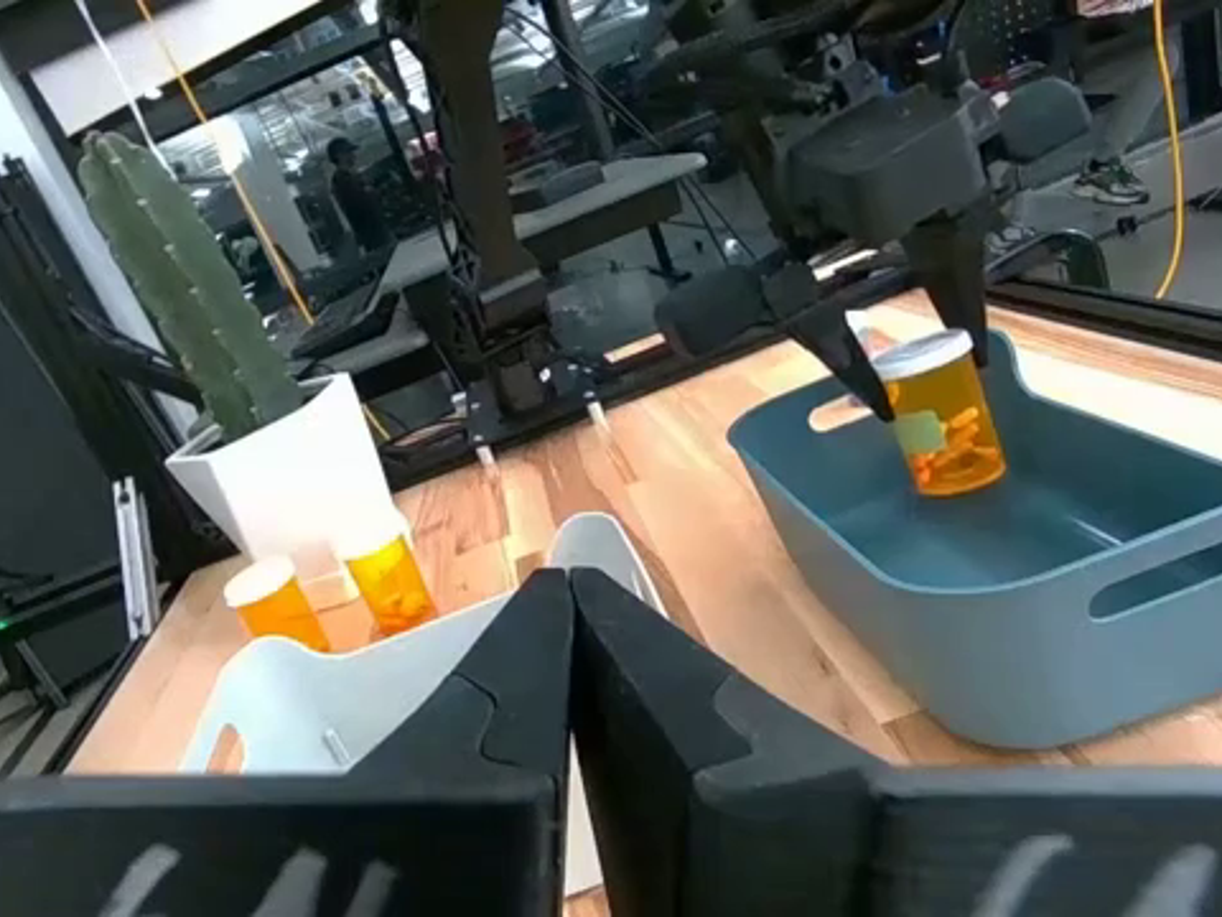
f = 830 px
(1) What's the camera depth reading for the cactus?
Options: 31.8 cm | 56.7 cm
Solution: 56.7 cm
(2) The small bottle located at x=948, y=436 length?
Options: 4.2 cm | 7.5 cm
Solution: 7.5 cm
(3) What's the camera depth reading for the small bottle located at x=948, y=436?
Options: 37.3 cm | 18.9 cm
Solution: 37.3 cm
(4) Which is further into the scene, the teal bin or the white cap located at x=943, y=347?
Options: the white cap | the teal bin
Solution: the white cap
